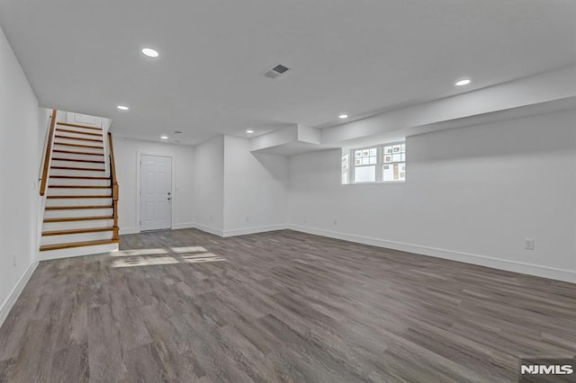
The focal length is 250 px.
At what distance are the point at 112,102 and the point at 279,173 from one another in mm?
4312

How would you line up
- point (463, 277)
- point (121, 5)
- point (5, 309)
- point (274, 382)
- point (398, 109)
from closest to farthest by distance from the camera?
point (274, 382) → point (121, 5) → point (5, 309) → point (463, 277) → point (398, 109)

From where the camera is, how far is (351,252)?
473 centimetres

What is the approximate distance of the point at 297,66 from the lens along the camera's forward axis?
111 inches

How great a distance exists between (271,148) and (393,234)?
11.3 feet

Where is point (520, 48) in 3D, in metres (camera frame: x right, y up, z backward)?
(2.28, 1.41, -2.42)

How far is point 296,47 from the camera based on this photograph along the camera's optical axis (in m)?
2.44

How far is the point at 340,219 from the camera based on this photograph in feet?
19.7

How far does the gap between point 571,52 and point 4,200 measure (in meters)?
5.77

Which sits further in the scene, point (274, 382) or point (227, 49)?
point (227, 49)

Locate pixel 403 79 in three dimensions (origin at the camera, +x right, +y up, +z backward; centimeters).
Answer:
(146, 141, -311)

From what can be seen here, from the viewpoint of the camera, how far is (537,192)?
345cm

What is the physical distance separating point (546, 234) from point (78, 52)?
6.09 metres

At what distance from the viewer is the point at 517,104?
10.1 ft

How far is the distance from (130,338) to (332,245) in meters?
3.99

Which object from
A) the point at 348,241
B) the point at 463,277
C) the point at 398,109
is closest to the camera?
the point at 463,277

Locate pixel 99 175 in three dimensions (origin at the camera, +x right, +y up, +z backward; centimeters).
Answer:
(-430, 36, -563)

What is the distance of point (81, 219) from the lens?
4648 millimetres

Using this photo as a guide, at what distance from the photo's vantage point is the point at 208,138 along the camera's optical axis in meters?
6.69

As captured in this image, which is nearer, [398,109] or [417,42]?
[417,42]

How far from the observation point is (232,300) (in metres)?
2.62

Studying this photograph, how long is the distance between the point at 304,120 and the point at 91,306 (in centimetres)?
427

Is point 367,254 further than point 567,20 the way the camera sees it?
Yes
